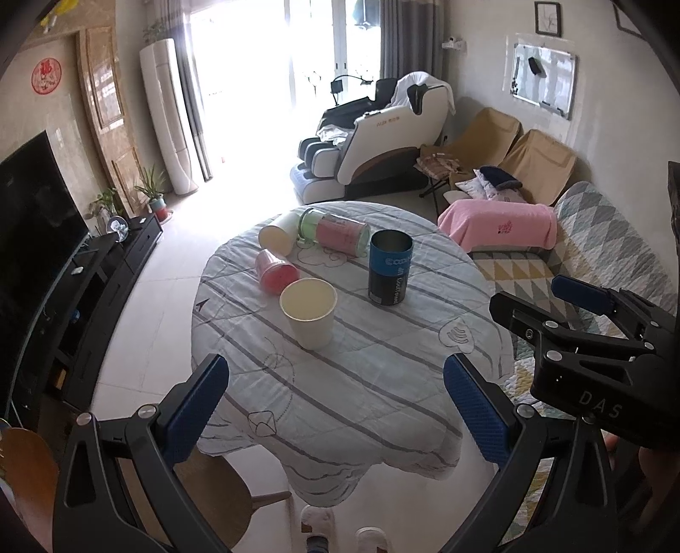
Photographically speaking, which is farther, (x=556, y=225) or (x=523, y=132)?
(x=523, y=132)

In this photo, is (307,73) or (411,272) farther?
(307,73)

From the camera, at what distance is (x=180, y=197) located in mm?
2288

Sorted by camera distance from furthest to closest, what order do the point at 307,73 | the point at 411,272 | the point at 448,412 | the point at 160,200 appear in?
1. the point at 307,73
2. the point at 160,200
3. the point at 411,272
4. the point at 448,412

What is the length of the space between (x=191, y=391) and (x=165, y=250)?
6.634ft

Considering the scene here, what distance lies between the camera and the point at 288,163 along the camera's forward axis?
263.5 cm

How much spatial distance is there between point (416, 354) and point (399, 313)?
3.00 inches

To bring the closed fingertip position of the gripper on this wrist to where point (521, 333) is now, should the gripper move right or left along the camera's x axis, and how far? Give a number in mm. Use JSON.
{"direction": "right", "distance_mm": 91}

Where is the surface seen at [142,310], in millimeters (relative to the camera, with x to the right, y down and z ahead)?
(-1178, 183, 1282)

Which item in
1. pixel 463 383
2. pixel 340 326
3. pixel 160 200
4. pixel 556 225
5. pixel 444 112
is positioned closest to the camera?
pixel 463 383

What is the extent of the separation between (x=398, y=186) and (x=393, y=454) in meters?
2.09

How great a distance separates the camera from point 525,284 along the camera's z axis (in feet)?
2.84

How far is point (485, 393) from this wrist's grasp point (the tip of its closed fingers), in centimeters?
7.7

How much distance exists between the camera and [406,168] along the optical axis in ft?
6.31

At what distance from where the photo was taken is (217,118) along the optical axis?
2375 millimetres

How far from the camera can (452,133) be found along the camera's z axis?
2188 mm

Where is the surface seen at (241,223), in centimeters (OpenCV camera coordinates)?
(-69.8, -42.7, 185.4)

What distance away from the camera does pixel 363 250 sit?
490 mm

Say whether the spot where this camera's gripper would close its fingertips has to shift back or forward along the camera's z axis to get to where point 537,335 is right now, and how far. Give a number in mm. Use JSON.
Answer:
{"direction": "back", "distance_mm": 40}

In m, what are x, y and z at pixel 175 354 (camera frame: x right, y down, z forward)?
(-0.793, 0.371, 1.095)

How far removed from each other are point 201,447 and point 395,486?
69.4 cm

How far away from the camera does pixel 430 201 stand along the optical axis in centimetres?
199.2

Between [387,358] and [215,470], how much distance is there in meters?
0.44

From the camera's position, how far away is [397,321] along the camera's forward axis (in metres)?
0.40

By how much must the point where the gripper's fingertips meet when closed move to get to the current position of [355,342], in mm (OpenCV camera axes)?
(31, 56, 245)

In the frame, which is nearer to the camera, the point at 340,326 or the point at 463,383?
the point at 463,383

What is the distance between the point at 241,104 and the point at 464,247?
279.3 centimetres
